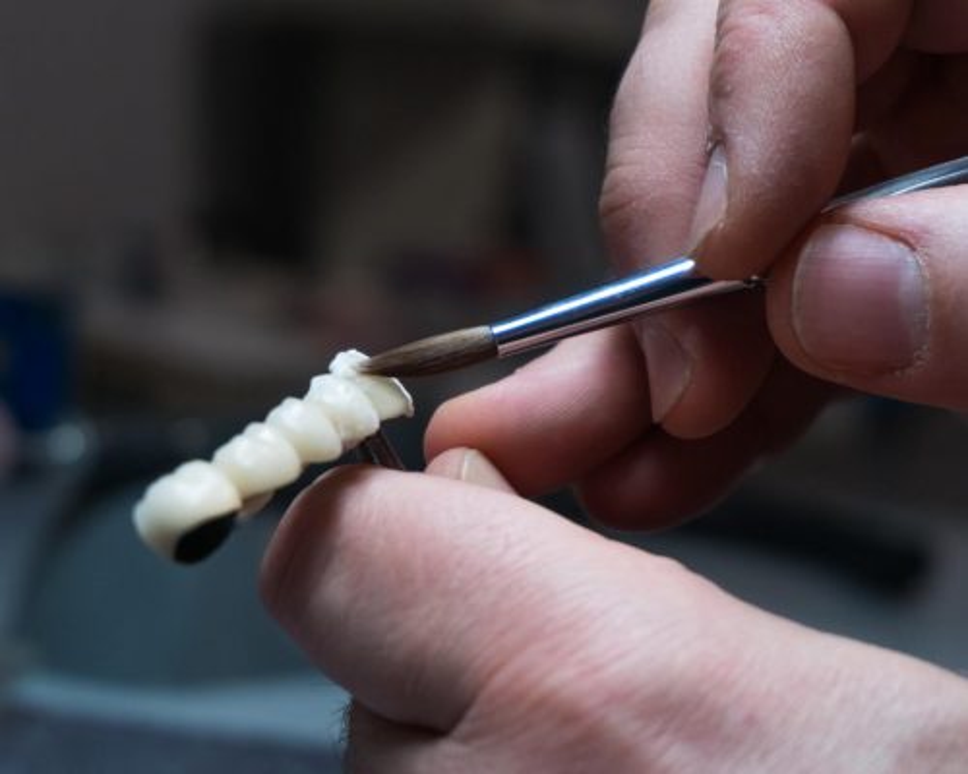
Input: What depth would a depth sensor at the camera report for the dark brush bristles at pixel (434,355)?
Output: 7 in.
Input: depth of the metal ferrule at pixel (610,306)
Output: 8 in.
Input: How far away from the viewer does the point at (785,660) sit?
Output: 6 in.
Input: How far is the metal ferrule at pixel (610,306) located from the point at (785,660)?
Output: 2 in.
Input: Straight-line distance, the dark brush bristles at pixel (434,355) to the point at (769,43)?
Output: 2 in.
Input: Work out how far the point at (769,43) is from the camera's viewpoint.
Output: 7 in.
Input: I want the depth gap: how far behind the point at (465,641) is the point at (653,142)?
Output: 2 in.
